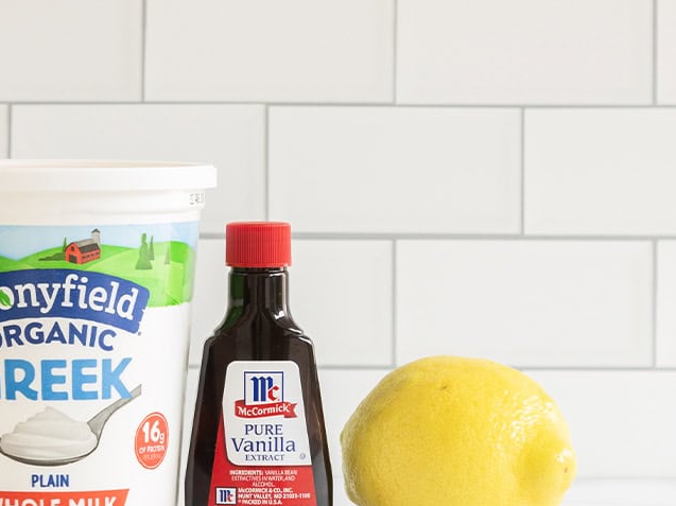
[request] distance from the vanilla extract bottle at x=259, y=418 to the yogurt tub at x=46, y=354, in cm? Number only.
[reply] 8.2
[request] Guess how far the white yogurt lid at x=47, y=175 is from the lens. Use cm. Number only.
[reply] 73.3
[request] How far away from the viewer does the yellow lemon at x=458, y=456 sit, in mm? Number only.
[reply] 756
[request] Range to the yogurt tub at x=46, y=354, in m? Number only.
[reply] 0.746
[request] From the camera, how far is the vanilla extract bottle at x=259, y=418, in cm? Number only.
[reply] 76.7
